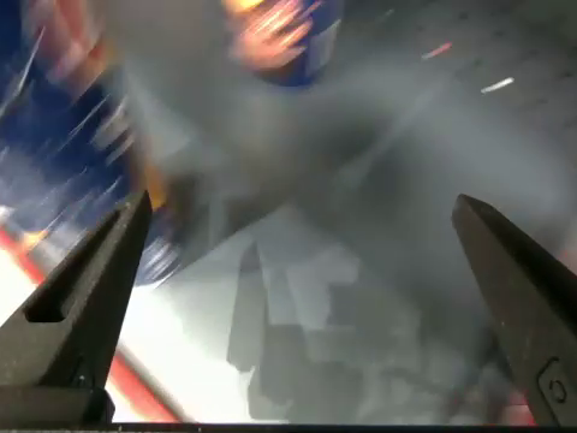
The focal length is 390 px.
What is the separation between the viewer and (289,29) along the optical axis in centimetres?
24.7

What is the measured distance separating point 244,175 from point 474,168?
0.156 m

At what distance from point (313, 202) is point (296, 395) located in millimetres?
115

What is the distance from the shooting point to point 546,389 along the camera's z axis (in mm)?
82

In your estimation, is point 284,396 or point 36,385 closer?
point 36,385

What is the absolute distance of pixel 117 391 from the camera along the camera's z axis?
0.210 meters

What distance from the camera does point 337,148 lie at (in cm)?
27.2

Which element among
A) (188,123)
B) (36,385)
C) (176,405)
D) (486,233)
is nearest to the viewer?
(36,385)

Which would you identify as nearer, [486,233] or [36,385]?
[36,385]

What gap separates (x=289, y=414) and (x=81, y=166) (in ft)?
0.539

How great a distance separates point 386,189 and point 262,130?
0.095 metres

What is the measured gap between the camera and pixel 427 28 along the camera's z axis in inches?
11.13

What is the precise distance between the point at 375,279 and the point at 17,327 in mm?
194

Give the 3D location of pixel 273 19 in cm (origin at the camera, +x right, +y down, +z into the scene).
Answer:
(-0.9, -12.2, 24.2)

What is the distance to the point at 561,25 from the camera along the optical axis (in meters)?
0.228

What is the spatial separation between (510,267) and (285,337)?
0.153 metres

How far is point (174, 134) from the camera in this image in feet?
0.904

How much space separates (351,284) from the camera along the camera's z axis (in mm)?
234

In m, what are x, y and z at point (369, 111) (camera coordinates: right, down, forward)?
(0.058, -0.076, 0.284)

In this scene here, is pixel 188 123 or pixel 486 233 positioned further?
pixel 188 123

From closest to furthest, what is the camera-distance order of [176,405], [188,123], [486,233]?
[486,233], [176,405], [188,123]

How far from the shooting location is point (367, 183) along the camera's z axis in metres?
0.262

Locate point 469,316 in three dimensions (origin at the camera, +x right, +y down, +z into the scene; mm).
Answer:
(104, 58, 228)
